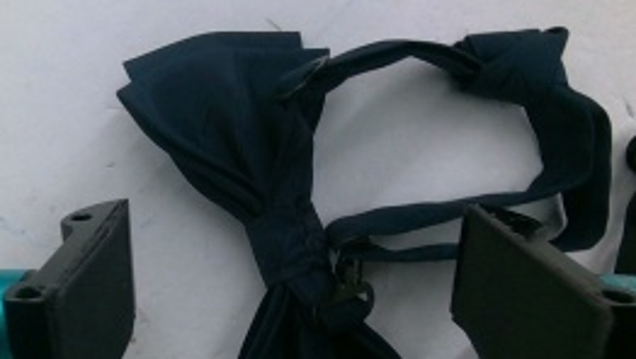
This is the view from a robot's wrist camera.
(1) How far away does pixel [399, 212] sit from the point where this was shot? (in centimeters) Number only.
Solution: 13.4
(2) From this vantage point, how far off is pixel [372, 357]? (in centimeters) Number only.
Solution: 11.7
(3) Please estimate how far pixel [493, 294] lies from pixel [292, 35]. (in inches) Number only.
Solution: 3.4
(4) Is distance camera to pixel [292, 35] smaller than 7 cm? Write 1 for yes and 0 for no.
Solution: 0
